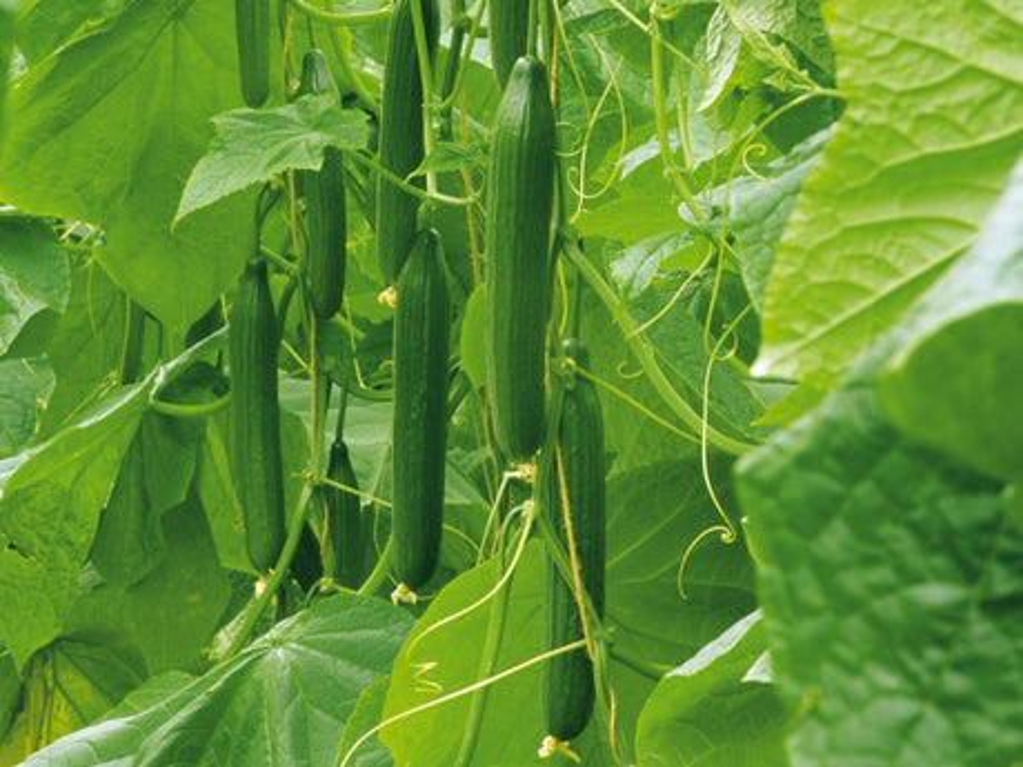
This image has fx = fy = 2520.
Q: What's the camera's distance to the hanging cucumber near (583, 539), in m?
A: 1.825 meters.
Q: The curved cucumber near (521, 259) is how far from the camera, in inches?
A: Roughly 68.6 inches from the viewpoint.
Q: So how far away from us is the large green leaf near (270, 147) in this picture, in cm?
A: The large green leaf near (270, 147) sits about 198.8 centimeters away.
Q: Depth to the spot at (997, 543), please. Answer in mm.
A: About 1113 millimeters from the camera.
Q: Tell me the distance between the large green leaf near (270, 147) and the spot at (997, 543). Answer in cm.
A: About 99.7 centimeters.
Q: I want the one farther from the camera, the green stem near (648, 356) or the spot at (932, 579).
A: The green stem near (648, 356).
